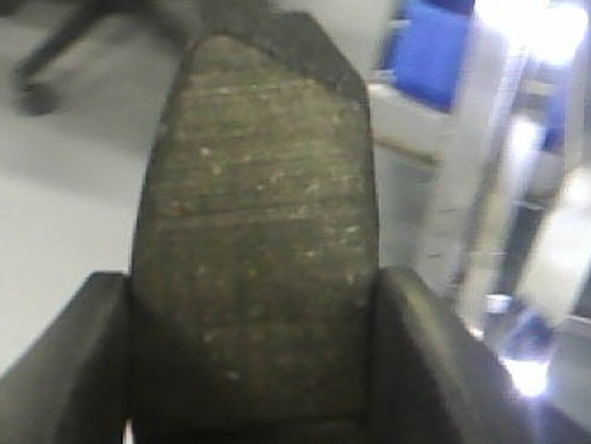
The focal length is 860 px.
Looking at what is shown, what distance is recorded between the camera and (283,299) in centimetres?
11.3

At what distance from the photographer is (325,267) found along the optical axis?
0.114 meters

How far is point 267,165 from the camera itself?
114 millimetres

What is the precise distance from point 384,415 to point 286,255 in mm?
23

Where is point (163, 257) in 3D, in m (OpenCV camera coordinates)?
(-0.017, 0.004, 0.111)

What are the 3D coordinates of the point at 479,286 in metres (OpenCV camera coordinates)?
(0.264, 0.091, 1.284)

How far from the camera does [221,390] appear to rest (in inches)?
4.46

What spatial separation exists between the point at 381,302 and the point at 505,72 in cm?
102.1

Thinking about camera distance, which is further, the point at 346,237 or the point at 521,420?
the point at 346,237

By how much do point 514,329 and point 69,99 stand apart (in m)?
1.274

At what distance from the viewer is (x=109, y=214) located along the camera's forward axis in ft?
5.018

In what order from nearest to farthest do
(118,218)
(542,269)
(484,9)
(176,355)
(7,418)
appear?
1. (7,418)
2. (176,355)
3. (542,269)
4. (484,9)
5. (118,218)

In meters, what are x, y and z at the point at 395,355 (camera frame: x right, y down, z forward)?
(0.012, 0.016, 0.106)

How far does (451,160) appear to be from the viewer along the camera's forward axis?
122.5 centimetres

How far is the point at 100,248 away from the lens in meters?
1.477

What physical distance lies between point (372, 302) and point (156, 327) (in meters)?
0.028

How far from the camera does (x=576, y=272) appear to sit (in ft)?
1.992

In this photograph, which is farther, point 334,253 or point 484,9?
point 484,9

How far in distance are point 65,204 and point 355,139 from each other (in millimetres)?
1477

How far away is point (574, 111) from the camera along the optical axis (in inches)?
23.36

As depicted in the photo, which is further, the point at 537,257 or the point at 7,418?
the point at 537,257

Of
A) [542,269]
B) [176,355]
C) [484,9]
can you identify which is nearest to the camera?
[176,355]
